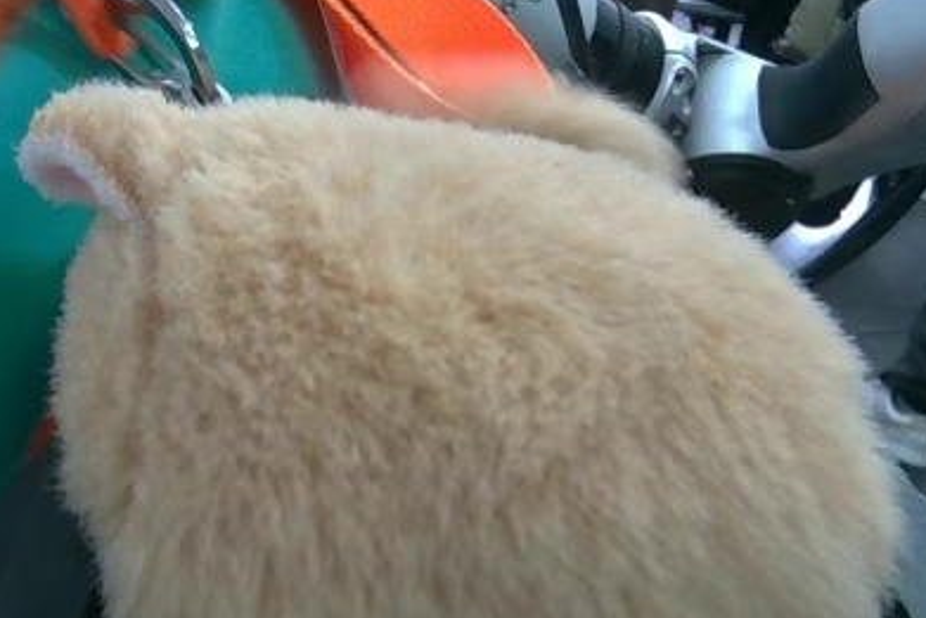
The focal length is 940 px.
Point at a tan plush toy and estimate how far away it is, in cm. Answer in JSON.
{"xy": [477, 486], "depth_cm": 5.7}
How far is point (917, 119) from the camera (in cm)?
33.0
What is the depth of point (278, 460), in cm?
5.8
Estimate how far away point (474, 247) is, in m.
0.065
